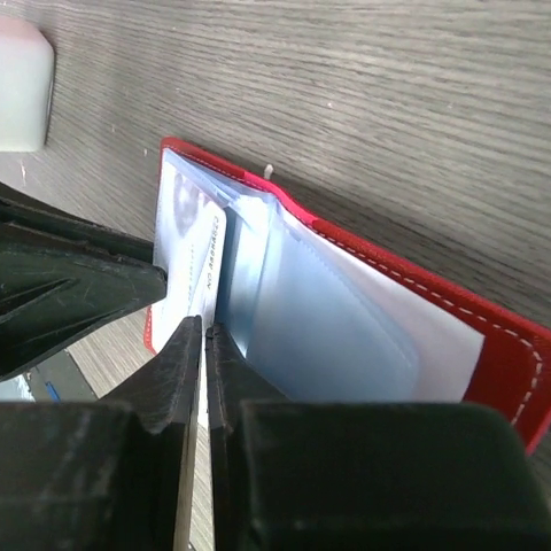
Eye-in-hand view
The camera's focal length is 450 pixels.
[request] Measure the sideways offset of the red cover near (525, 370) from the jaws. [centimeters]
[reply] 6.7 right
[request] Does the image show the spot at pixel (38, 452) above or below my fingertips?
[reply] Below.
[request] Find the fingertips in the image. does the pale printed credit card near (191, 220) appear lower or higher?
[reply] Higher.
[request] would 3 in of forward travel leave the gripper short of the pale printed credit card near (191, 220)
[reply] No.
